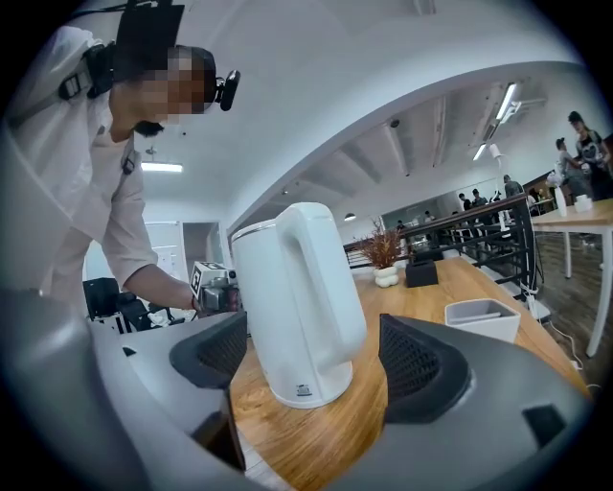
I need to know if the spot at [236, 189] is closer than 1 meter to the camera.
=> no
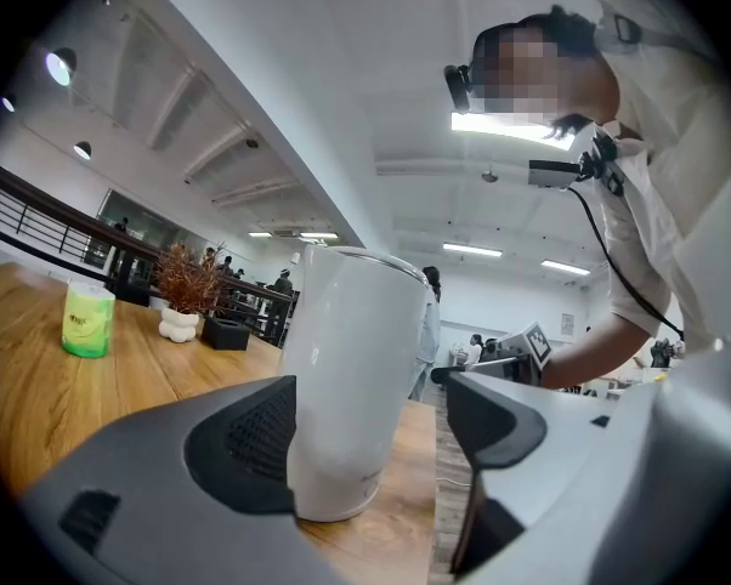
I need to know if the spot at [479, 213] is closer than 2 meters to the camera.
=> no
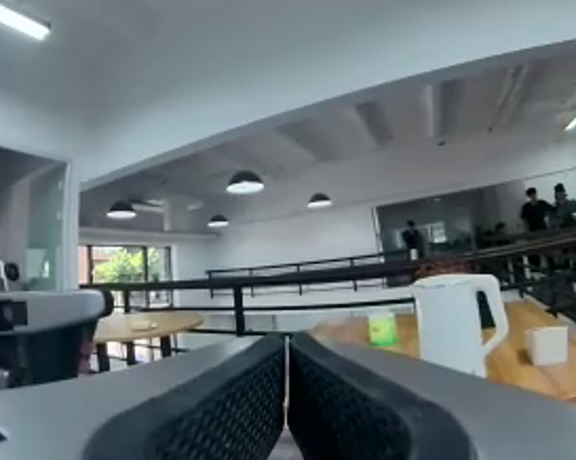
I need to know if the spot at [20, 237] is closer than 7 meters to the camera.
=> yes
